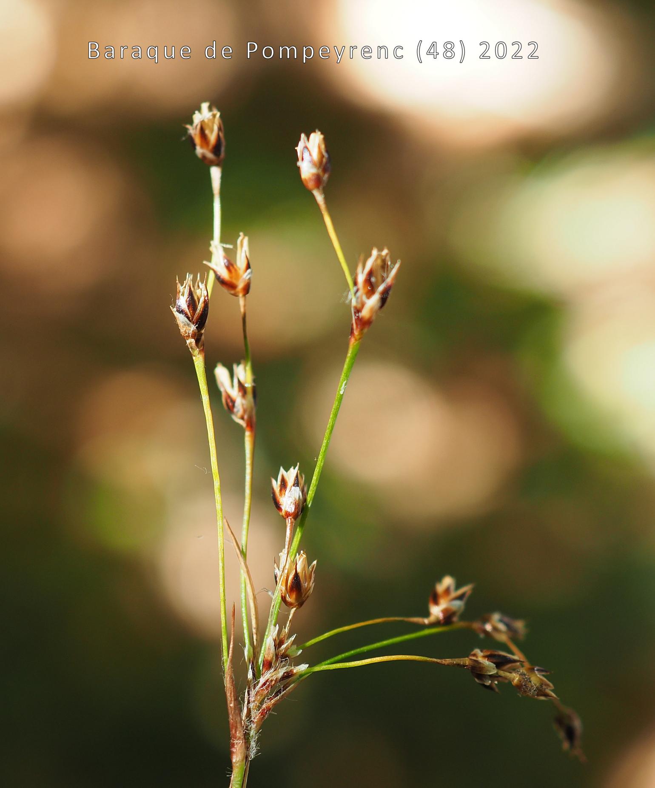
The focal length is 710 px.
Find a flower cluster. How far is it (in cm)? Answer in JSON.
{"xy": [298, 500], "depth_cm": 4.0}
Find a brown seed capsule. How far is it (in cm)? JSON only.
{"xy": [371, 289], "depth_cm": 3.9}
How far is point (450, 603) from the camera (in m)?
0.043
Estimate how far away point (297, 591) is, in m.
0.039
